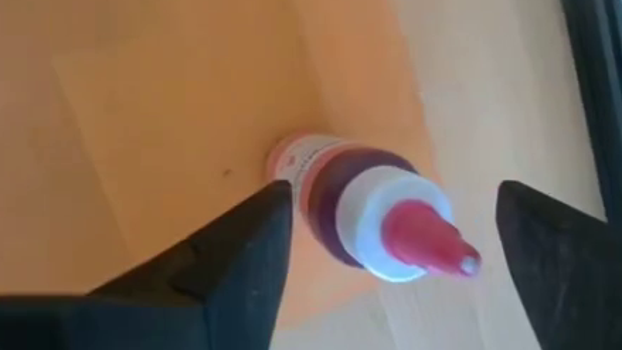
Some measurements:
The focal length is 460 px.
Input: Sliding the camera sideways to get the orange tray near (61, 19) out of the shot quickest, which way should it move, left or right?
Output: Right.
Input: Does the part of the orange tray near (61, 19) lie within pixel columns 0 to width / 2?
Output: Yes.
